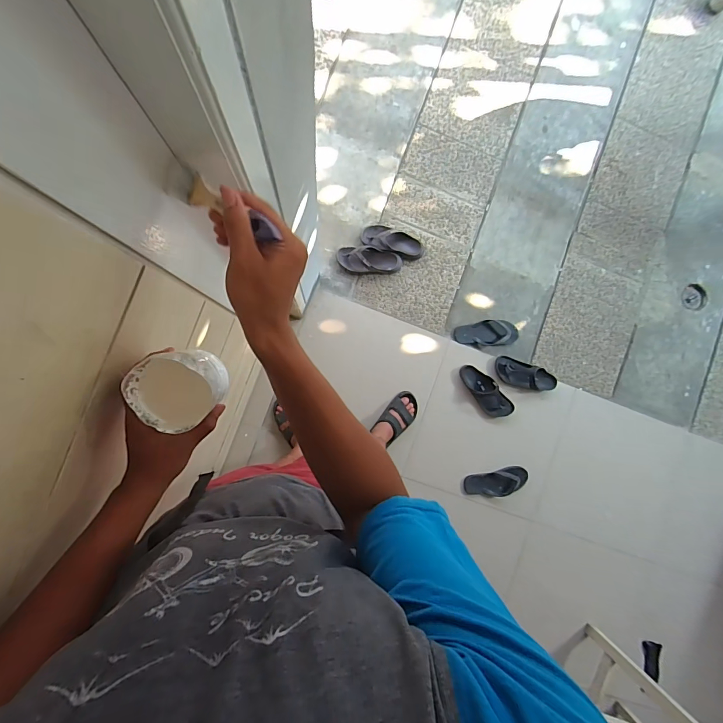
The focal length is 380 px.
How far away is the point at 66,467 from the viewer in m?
0.41

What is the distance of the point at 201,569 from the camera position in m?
0.32

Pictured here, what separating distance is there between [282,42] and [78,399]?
1.312ft

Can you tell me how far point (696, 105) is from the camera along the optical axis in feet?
5.89

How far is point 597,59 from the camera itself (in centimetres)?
175.6

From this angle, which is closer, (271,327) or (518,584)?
(271,327)

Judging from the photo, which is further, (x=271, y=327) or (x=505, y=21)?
(x=505, y=21)

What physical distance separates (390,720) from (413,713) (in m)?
0.01

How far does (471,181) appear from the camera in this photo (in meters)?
1.65

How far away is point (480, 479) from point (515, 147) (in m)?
1.47

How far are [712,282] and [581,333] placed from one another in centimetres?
70.8

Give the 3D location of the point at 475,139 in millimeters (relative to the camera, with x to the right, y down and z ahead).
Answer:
(501, -977, 1652)

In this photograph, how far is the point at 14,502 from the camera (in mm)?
350

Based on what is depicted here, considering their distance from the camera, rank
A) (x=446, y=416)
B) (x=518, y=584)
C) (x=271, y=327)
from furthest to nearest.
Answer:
(x=518, y=584)
(x=446, y=416)
(x=271, y=327)

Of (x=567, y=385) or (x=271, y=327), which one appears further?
(x=567, y=385)

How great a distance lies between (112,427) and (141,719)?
0.36m

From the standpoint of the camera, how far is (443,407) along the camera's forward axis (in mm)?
1580

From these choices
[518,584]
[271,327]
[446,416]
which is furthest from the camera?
[518,584]

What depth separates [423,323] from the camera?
159.2 centimetres

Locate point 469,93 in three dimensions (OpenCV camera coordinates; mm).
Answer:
(473, -1178, 1653)

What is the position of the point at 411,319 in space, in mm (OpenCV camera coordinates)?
(214, -179, 1592)

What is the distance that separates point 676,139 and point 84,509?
2566 mm

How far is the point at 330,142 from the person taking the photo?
1555 mm
